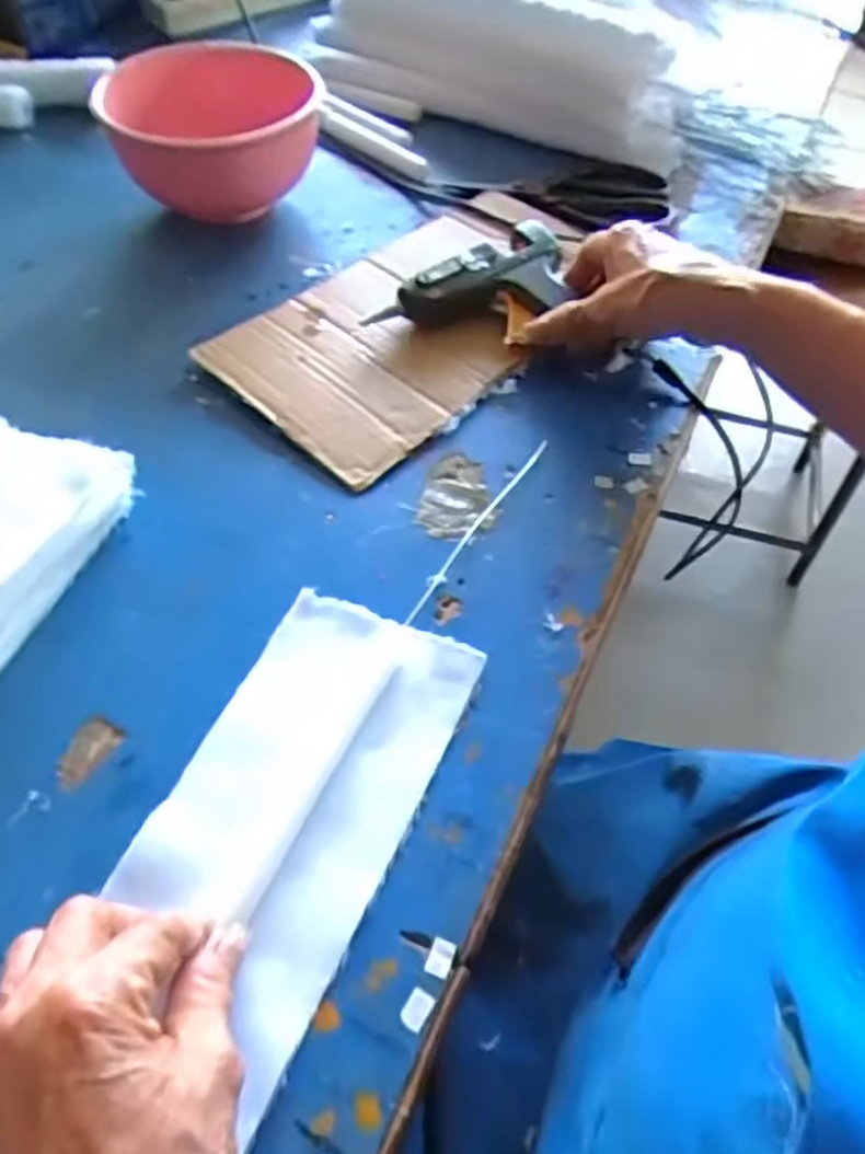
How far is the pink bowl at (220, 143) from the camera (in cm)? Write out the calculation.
Edges: (89, 106), (322, 106)
Real span: about 16.6 cm
Span in pixels = 322 - 89 = 233 px
Focal length: about 810 px
Distance from the camera = focal length * real span / span in pixels = 810 * 16.6 / 233 = 57.7 cm
